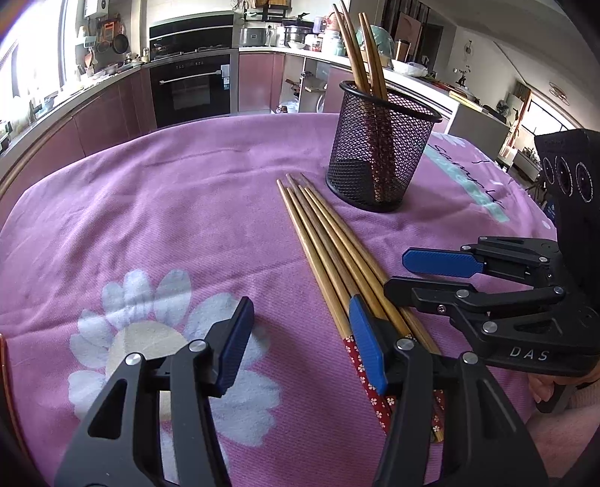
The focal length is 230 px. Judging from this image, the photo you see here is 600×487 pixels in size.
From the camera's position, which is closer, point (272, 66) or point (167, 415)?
point (167, 415)

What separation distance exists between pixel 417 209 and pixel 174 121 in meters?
2.262

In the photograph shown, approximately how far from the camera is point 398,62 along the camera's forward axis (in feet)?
2.434

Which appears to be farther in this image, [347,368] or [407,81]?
[407,81]

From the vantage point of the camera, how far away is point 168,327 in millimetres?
105

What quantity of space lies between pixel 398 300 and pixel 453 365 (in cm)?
5.9

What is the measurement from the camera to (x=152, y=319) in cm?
10.6

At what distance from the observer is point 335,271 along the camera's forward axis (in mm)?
139

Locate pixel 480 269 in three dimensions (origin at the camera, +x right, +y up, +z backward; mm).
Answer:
(123, -19, -123)

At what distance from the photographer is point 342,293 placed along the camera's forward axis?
0.422 feet

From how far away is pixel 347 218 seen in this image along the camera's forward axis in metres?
0.179

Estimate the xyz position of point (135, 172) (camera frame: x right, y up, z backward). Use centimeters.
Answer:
(-17.3, 7.2, -18.7)

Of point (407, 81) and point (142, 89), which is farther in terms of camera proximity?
point (142, 89)

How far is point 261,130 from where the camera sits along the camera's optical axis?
0.840ft

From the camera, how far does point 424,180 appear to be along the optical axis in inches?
9.42

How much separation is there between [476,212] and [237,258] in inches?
10.27

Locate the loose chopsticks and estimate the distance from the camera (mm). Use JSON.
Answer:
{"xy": [330, 247], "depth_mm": 151}
